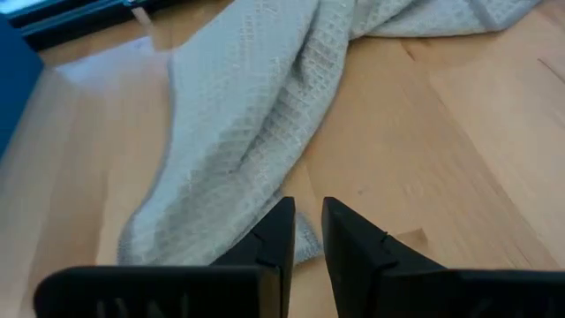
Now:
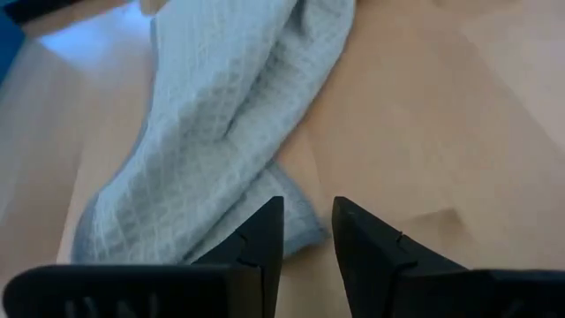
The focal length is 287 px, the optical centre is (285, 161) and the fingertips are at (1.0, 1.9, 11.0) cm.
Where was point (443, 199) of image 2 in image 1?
[413, 222]
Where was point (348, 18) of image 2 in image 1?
[339, 69]
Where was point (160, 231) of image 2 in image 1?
[189, 248]
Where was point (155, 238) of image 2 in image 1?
[186, 254]
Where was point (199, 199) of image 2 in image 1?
[220, 222]
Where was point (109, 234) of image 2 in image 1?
[146, 251]
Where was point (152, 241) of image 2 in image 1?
[183, 256]
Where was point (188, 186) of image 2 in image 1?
[210, 212]
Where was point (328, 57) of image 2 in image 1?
[323, 102]
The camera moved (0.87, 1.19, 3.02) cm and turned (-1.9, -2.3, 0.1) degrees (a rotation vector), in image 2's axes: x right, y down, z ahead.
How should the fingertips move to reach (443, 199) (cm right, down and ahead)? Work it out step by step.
Match in image 1: (413, 222)
Lens distortion: small
With the camera's turn undone = (413, 222) rotated by (1.9, 2.3, -0.1) degrees = (426, 213)
Parallax in x = 426 − 443 = -17 px
Pixels from centre = 426 − 285 = 141 px
Depth = (focal length × move right − pixels from centre × move ahead) ÷ parallax = (287 × 0.87 − 141 × 3.02) ÷ (-17) = (249.69 − 425.82) ÷ (-17) = -176.13 ÷ (-17) = 10.4 cm
Right of the camera = (x − centre x) × depth ÷ focal length = (443 − 285) × 10.4 ÷ 287 = 5.7 cm
Down from the camera = (y − centre y) × depth ÷ focal length = (199 − 161) × 10.4 ÷ 287 = 1.4 cm
Offset = (right, down, depth) − fingertips = (5.7, 1.4, 10.4) − (1.0, 1.9, 11.0) = (4.7, -0.5, -0.6) cm
Is that point where the fingertips would close? maybe
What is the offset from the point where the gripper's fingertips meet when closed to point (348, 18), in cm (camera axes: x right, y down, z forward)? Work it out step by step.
Match in image 1: (339, 69)
Lens distortion: small
With the camera's turn undone = (339, 69) rotated by (1.9, 2.3, -0.1) degrees = (352, 57)
Parallax in y = 57 − 18 = 39 px
Pixels from centre = 57 − 161 = -104 px
Depth = (focal length × move down − pixels from centre × move ahead) ÷ parallax = (287 × 1.19 − (-104) × 3.02) ÷ 39 = (341.53 − (-314.08)) ÷ 39 = 655.61 ÷ 39 = 16.8 cm
Right of the camera = (x − centre x) × depth ÷ focal length = (348 − 285) × 16.8 ÷ 287 = 3.7 cm
Down from the camera = (y − centre y) × depth ÷ focal length = (18 − 161) × 16.8 ÷ 287 = -8.4 cm
Offset = (right, down, depth) − fingertips = (3.7, -8.4, 16.8) − (1.0, 1.9, 11.0) = (2.7, -10.3, 5.8) cm
Is that point where the fingertips would close? no
